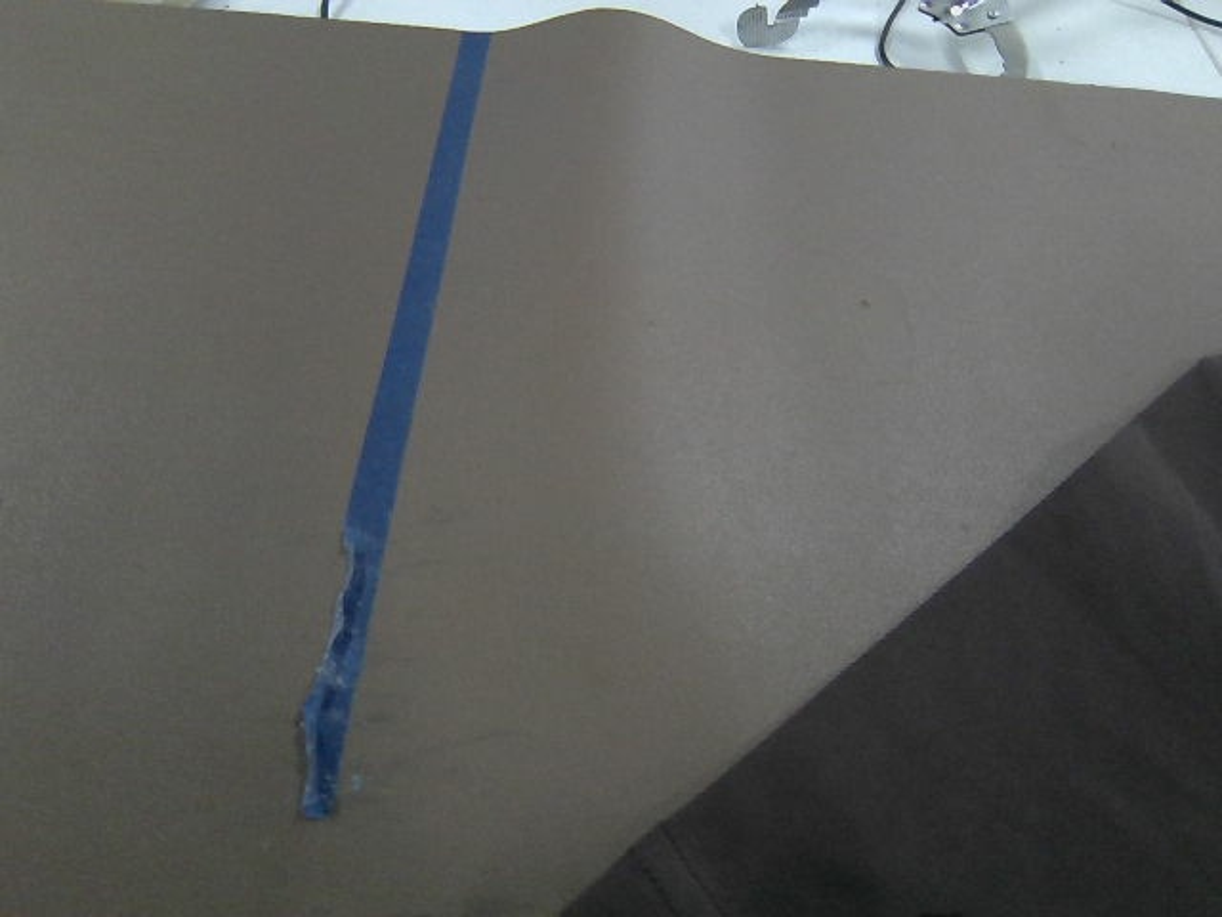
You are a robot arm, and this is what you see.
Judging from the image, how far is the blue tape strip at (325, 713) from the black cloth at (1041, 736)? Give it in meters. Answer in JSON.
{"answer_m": 0.143}
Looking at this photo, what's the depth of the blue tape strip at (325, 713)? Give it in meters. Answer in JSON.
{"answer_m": 0.173}
